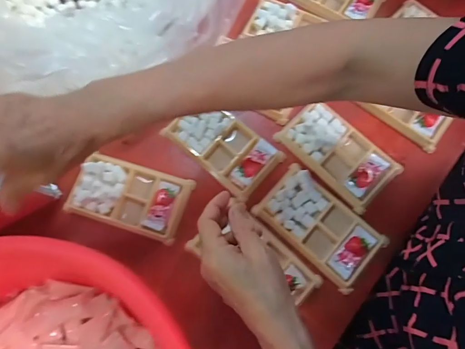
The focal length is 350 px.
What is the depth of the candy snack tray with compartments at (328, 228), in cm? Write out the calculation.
Edge pixels: (275, 186), (366, 266)
Real size ≈ 14.0 cm
Apparent size = √((366 − 275)² + (266 − 186)²) = 121 px
Distance = focal length × real size ÷ apparent size = 350 × 14.0 ÷ 121 = 40.5 cm
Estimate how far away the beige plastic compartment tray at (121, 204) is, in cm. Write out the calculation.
Edge pixels: (76, 179), (183, 214)
Real size ≈ 13.4 cm
Apparent size = √((183 − 76)² + (214 − 179)²) = 113 px
Distance = focal length × real size ÷ apparent size = 350 × 13.4 ÷ 113 = 41.5 cm
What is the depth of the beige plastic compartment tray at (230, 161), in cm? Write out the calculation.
Edge pixels: (174, 119), (255, 189)
Real size ≈ 13.1 cm
Apparent size = √((255 − 174)² + (189 − 119)²) = 107 px
Distance = focal length × real size ÷ apparent size = 350 × 13.1 ÷ 107 = 42.9 cm
